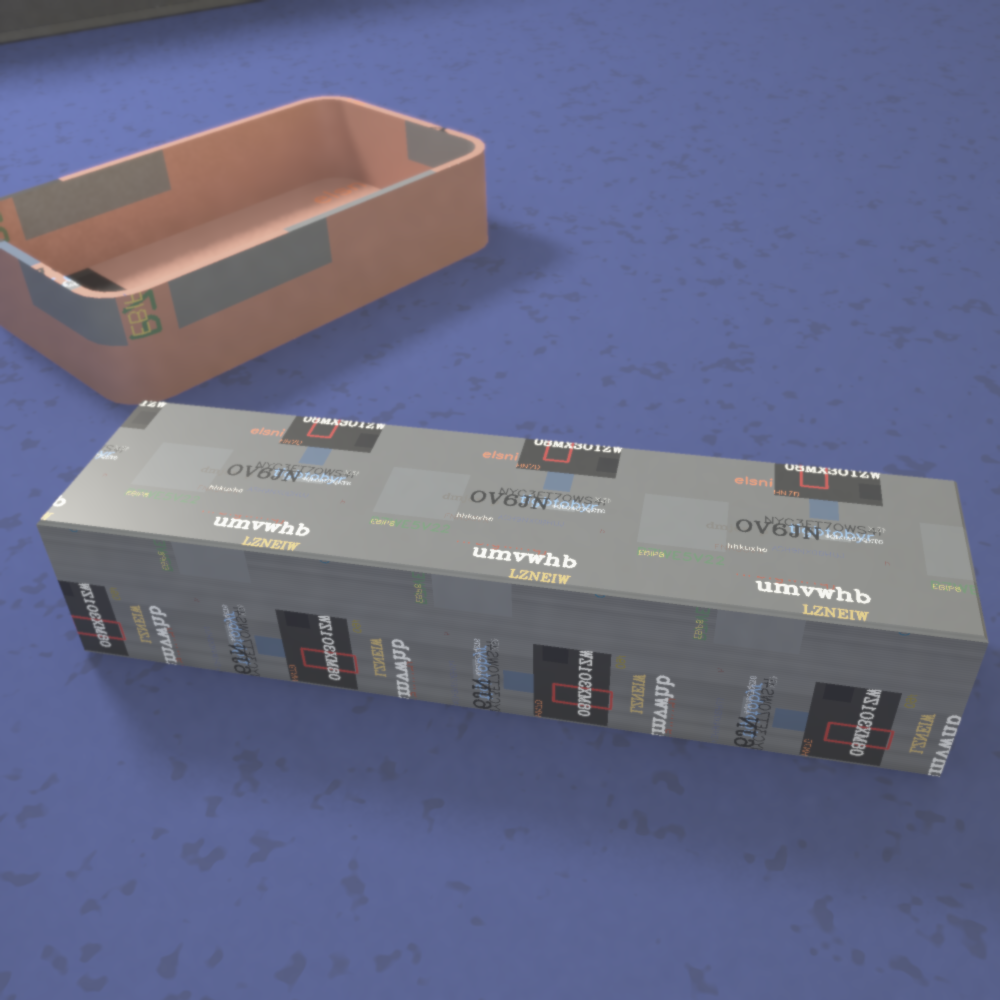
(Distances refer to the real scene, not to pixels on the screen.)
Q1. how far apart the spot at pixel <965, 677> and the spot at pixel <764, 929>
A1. I get 55 millimeters.

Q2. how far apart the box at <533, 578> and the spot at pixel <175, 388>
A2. I get 164 millimeters.

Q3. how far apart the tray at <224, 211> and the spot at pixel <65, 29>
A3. I get 315 millimeters.

